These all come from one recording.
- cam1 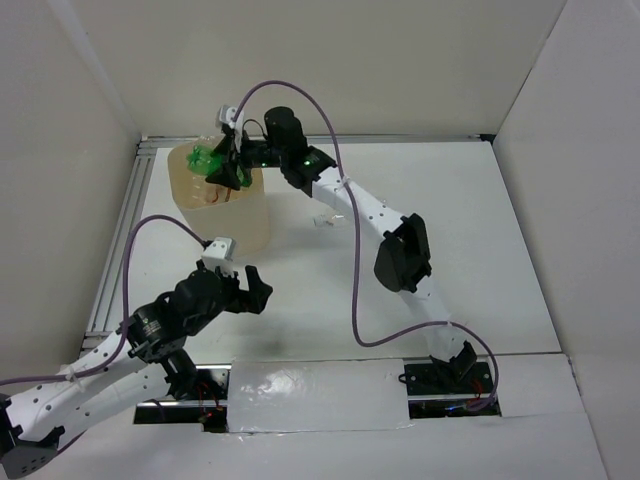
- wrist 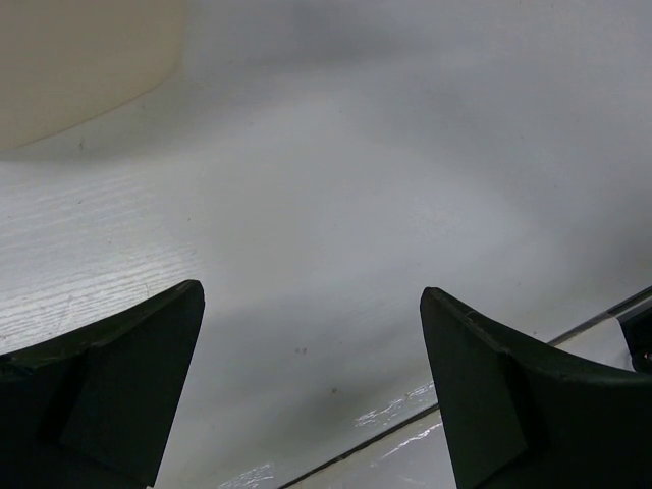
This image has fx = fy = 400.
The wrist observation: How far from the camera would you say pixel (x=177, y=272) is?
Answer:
around 10.9 inches
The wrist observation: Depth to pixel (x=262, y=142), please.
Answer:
around 12.3 inches
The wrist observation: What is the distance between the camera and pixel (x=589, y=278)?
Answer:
around 15.9 inches
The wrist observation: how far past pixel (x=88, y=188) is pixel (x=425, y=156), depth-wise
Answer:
around 3.7 inches
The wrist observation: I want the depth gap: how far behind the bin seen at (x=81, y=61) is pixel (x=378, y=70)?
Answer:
around 3.2 inches
